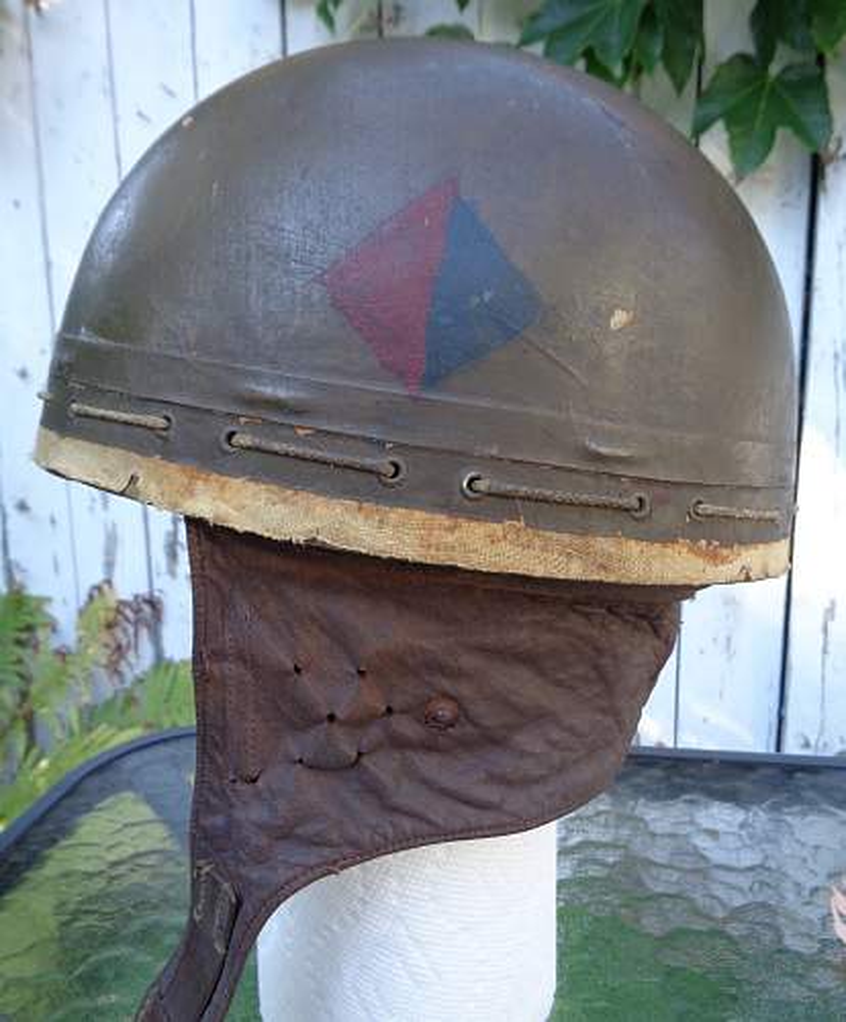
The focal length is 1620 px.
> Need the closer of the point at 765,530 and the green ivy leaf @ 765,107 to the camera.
The closer one is the point at 765,530.
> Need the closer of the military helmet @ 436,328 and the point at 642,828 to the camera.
The closer one is the military helmet @ 436,328.
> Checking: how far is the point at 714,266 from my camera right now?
Estimated at 59.1 cm.
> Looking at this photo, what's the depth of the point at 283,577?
59.9 cm.
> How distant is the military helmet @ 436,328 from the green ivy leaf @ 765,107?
Roughly 57.6 cm in a straight line.
